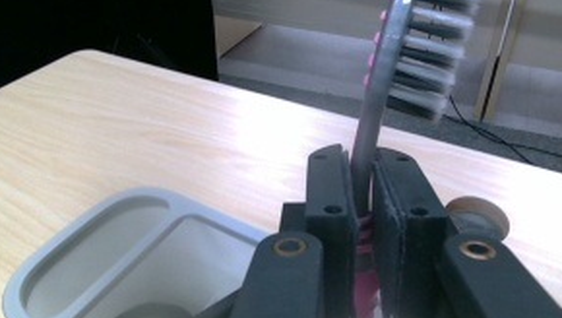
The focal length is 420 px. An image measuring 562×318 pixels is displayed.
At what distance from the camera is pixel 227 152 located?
0.41 m

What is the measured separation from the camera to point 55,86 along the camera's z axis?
0.53 m

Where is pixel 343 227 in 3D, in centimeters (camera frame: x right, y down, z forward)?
(1.2, 1.3, 7.8)

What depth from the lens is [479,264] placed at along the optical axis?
0.06 meters

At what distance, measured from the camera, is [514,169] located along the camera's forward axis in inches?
13.80

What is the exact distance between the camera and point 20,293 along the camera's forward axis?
169mm

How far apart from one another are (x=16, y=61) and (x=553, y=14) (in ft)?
4.81

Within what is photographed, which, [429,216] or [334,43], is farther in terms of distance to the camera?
[334,43]

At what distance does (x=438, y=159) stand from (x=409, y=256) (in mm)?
319

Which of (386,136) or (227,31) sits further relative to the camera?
(227,31)

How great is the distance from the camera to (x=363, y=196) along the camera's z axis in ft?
0.32

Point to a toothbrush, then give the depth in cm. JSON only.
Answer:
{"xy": [411, 41], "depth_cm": 8.7}

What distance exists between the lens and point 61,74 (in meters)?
0.56

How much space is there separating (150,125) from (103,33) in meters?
0.97

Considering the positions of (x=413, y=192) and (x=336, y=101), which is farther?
(x=336, y=101)

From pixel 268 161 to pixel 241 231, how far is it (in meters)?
0.21

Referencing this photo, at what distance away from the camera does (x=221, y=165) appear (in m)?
0.39

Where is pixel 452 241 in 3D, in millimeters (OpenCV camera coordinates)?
(29, 14, 69)
